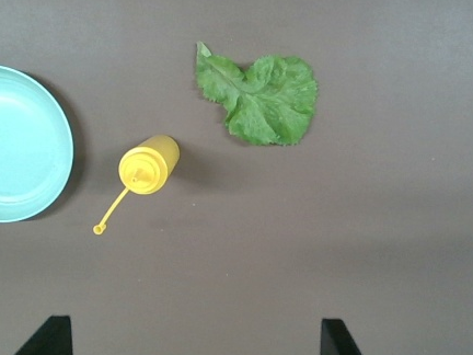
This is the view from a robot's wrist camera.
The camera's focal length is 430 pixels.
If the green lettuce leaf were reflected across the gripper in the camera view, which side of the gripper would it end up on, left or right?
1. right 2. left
2
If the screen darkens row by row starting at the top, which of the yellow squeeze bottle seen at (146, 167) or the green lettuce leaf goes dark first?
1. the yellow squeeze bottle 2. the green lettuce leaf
2
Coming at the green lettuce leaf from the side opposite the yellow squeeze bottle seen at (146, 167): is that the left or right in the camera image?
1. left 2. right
2
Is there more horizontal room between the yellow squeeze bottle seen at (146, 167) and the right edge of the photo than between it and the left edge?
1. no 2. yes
2
